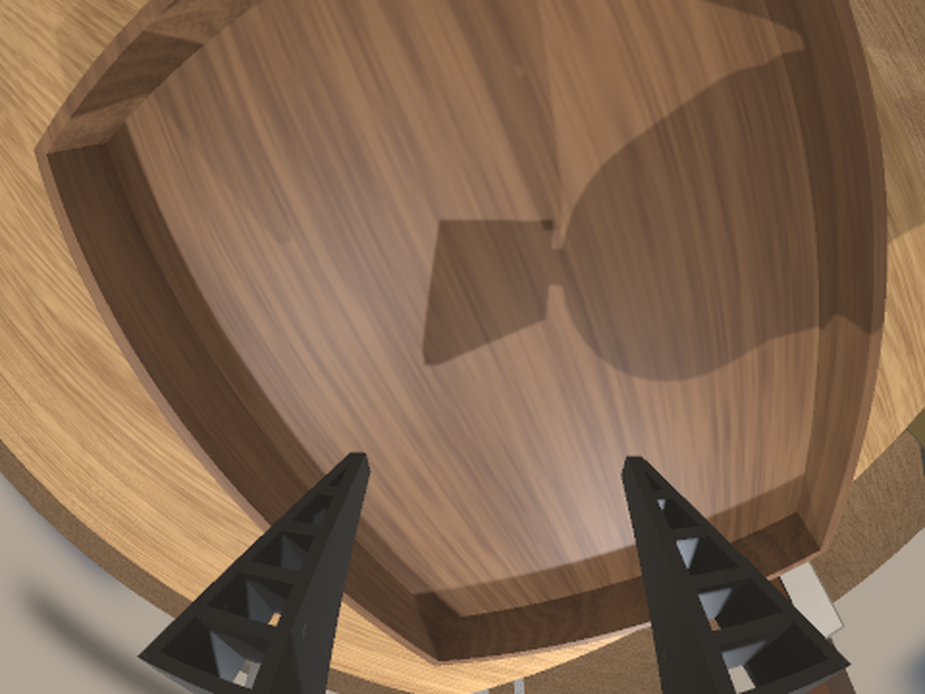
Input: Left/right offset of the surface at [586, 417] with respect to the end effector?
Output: The left/right gap between the gripper fingers and the surface at [586, 417] measures 3.3 centimetres to the right.
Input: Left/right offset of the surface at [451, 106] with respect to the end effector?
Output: The left/right gap between the gripper fingers and the surface at [451, 106] measures 1.2 centimetres to the left.
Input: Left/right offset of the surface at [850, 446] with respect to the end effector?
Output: The left/right gap between the gripper fingers and the surface at [850, 446] measures 14.6 centimetres to the right.
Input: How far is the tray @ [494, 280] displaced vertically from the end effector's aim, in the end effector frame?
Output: The vertical component of the tray @ [494, 280]'s offset from the gripper axis, in the wrist image, is 3.9 centimetres up.
